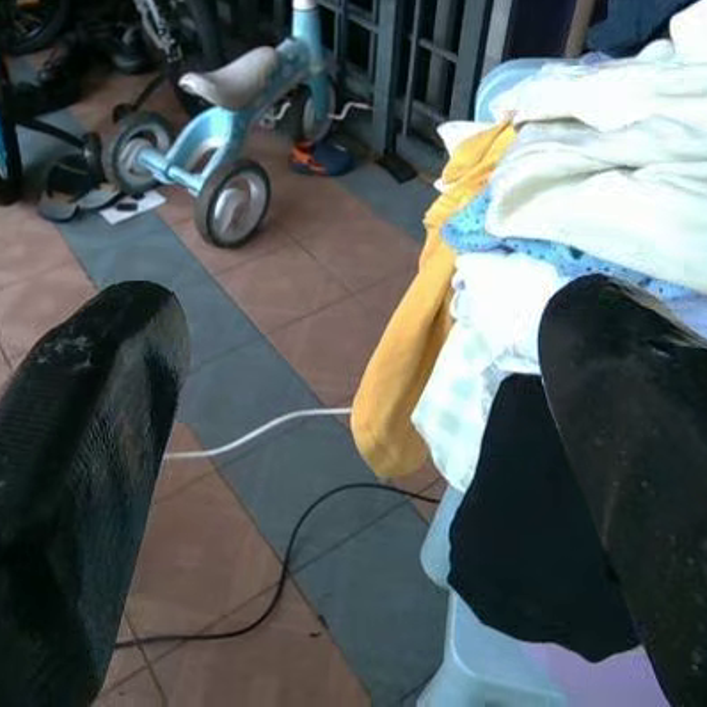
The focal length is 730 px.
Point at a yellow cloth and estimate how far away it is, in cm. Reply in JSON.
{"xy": [409, 331], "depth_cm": 45.7}
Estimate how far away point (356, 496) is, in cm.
98.5
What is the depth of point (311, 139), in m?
1.569
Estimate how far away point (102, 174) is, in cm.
147.2
